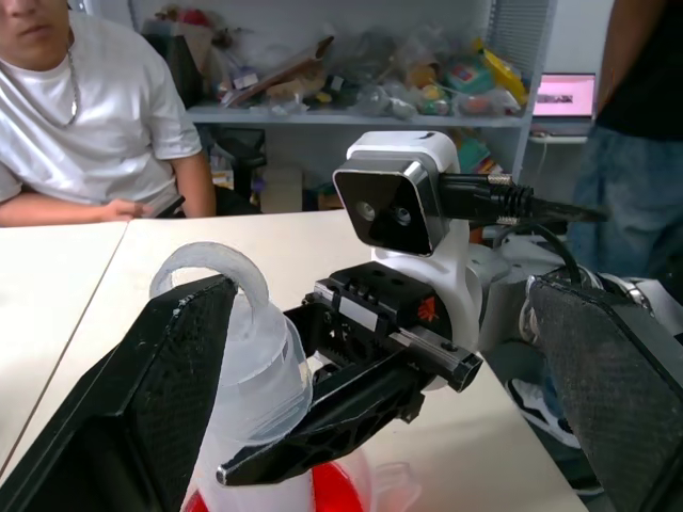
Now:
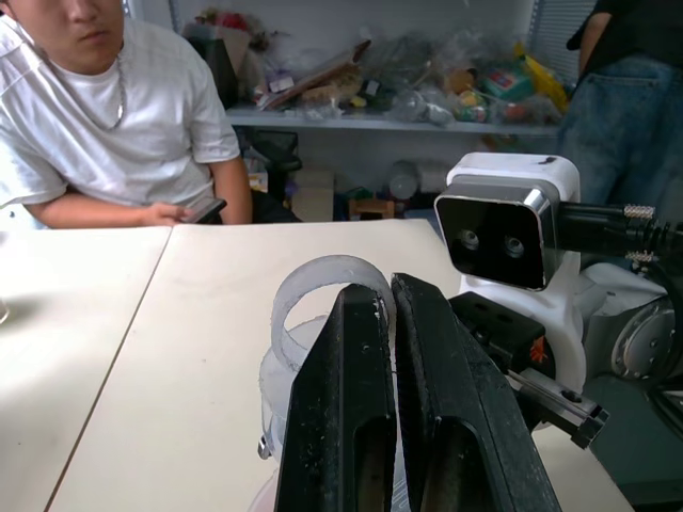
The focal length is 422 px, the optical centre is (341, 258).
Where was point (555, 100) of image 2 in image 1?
[514, 93]
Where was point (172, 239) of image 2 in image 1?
[128, 233]
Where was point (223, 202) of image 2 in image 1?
[182, 197]
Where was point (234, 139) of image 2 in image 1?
[195, 135]
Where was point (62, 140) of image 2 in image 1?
[13, 137]
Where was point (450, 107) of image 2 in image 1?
[413, 101]
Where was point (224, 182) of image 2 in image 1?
[186, 179]
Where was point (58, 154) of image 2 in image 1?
[9, 152]
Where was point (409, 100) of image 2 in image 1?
[372, 95]
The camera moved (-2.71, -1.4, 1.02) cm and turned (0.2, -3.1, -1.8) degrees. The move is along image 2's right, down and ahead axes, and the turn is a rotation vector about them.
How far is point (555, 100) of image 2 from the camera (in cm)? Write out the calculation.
Same point in image 1: (514, 93)
Lens distortion: small
With the camera's turn undone = (514, 93) rotated by (-0.2, 3.1, 1.8) degrees = (546, 97)
Parallax in x = 546 - 555 = -9 px, too small to triangulate
Depth: about 142.4 cm
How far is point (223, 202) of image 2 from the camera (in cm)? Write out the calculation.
Same point in image 1: (182, 197)
Lens distortion: small
With the camera's turn undone = (182, 197) rotated by (-0.2, 3.1, 1.8) degrees = (210, 195)
Parallax in x = 210 - 223 = -13 px
Pixels from centre = 210 - 341 = -131 px
Depth = (focal length * move right - pixels from centre * move ahead) / parallax = (422 * (-2.71) - (-131) * 1.02) / (-13) = (-1143.62 - (-133.62)) / (-13) = -1010 / (-13) = 77.7 cm
